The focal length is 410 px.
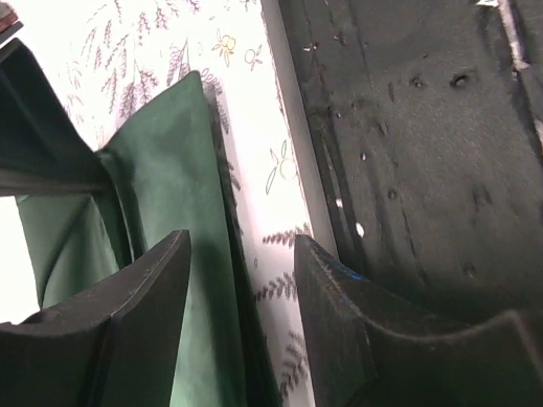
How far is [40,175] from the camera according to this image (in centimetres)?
16.8

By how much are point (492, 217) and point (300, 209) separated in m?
0.063

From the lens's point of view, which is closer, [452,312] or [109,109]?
[452,312]

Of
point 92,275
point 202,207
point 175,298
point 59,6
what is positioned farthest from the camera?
point 59,6

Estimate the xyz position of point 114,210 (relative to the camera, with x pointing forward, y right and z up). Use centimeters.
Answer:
(20.6, -8.1, -0.4)

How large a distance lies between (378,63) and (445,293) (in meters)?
0.078

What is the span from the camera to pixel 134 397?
0.074 meters

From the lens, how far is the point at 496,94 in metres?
0.121

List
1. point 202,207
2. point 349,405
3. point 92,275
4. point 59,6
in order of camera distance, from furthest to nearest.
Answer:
point 59,6 > point 92,275 > point 202,207 > point 349,405

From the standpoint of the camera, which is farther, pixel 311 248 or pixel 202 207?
pixel 202 207

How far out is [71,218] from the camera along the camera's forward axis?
0.720ft

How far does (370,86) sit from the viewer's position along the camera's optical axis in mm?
143

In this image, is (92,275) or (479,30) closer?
(479,30)

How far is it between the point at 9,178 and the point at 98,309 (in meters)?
0.112

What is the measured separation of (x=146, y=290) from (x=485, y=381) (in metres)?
0.068

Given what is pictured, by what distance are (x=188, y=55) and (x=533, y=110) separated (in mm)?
141

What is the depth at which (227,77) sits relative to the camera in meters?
0.177

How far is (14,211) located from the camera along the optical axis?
0.291m

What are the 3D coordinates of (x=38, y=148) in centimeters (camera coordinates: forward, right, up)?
(16.9, -10.0, 2.4)

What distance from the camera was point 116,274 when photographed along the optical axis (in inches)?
3.90

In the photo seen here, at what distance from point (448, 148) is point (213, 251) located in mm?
95

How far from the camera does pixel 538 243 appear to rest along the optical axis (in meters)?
0.116

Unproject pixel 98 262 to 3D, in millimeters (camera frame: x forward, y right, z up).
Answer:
(216, -93, -32)
